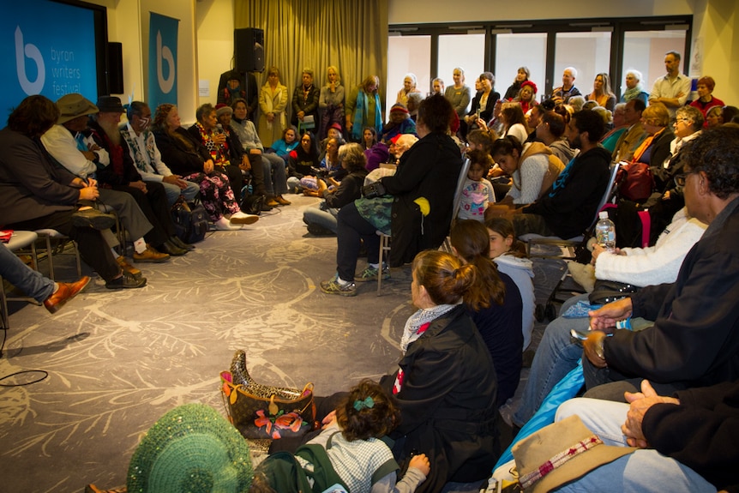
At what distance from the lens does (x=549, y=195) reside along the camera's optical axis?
4.44 meters

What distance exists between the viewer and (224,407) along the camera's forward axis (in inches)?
118

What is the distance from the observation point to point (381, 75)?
1127cm

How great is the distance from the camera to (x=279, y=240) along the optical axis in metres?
6.20

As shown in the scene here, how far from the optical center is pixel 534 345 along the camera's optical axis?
3.82m

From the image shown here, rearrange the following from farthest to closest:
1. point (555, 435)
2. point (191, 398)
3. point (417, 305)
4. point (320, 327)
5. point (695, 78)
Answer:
point (695, 78), point (320, 327), point (191, 398), point (417, 305), point (555, 435)

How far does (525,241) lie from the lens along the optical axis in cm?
439

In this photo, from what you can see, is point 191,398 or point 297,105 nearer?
point 191,398

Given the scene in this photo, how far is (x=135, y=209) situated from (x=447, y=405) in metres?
3.55

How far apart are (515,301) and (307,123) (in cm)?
812

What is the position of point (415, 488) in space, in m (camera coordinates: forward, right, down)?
(2.18, 0.14, 0.75)

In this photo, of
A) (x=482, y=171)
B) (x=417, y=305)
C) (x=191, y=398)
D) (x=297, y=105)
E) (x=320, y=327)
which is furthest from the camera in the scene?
(x=297, y=105)

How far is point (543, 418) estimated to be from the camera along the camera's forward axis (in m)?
2.17

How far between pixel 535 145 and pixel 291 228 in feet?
8.76

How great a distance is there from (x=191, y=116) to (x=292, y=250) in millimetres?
3728

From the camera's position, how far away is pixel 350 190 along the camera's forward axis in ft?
16.8

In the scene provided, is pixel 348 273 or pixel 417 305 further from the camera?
pixel 348 273

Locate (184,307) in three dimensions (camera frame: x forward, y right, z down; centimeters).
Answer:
(434, -115, 38)

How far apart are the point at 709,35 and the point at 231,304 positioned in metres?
8.16

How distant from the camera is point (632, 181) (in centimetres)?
463

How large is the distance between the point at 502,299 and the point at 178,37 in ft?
22.0

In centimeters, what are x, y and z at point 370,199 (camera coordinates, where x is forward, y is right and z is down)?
(464, 1, -31)
